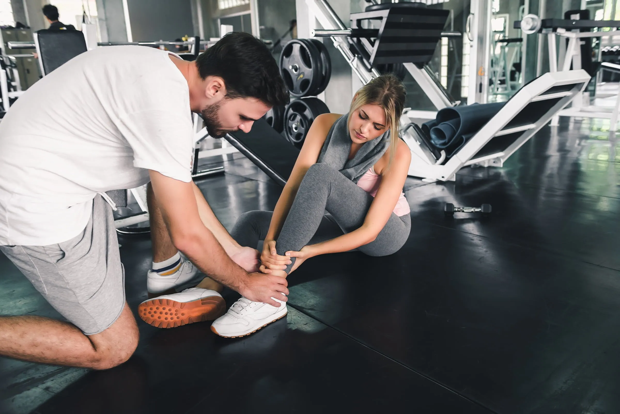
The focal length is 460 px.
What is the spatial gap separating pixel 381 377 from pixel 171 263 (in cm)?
84

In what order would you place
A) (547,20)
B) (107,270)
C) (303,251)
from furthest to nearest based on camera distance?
(547,20) > (303,251) > (107,270)

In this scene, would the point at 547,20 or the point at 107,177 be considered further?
the point at 547,20

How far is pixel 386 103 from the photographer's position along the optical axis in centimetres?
159

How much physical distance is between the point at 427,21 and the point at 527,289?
242 centimetres

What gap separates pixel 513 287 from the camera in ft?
5.45

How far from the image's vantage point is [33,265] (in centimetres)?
114

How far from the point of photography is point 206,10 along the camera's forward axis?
9906 millimetres

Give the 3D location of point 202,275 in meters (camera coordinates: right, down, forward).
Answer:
(-0.42, 0.27, 1.82)

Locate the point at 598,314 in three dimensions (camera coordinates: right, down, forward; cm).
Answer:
(91, 34, 146)

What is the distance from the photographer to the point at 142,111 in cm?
100

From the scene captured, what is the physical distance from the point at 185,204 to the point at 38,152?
1.13 ft

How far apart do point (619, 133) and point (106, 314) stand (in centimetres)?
501

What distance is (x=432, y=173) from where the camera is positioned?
3.20 meters

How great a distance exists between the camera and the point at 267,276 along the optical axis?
1.36 metres

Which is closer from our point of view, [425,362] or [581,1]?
[425,362]

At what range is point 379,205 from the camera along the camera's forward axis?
160 cm

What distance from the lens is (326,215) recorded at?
1.91 meters

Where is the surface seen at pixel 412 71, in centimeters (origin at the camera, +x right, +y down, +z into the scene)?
(88, -116, 398)

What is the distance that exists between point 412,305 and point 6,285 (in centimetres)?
157

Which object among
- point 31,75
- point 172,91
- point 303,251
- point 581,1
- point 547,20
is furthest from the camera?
point 31,75

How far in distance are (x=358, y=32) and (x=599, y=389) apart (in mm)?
2756

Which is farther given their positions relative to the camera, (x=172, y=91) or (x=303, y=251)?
(x=303, y=251)
